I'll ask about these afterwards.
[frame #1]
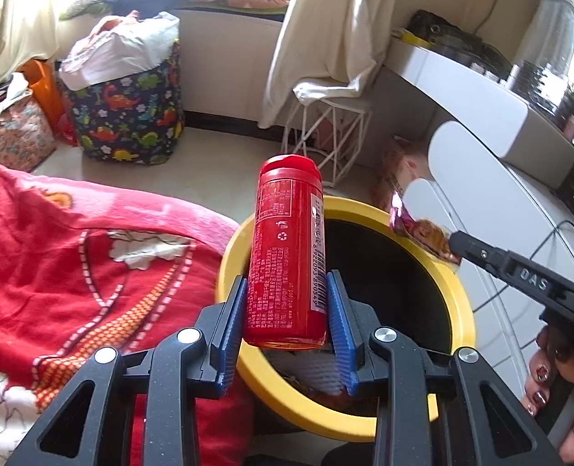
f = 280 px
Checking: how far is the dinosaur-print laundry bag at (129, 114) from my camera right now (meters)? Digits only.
0.867

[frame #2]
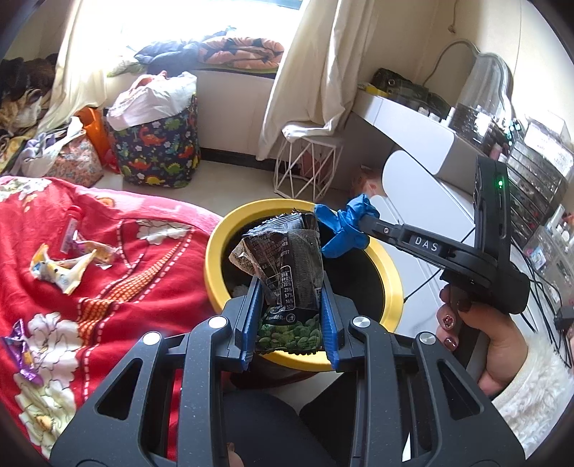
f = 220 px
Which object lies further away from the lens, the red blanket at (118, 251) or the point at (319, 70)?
point at (319, 70)

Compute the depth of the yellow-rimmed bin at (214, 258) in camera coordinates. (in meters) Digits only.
0.241

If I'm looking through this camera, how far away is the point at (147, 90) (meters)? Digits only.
0.725

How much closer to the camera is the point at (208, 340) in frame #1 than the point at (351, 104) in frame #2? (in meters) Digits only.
1.000

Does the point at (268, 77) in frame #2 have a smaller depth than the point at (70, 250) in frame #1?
no

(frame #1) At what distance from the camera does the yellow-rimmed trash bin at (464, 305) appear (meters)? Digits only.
0.265

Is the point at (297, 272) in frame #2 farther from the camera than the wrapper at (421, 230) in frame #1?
no

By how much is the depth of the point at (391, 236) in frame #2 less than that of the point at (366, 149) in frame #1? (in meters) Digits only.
1.198

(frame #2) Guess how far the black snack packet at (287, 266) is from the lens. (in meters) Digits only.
0.100

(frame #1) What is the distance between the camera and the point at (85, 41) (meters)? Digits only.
0.667

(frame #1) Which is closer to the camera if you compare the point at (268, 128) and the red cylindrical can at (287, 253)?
red cylindrical can at (287, 253)

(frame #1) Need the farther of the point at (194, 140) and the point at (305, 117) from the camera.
point at (194, 140)

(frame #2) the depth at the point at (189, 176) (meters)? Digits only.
1.200

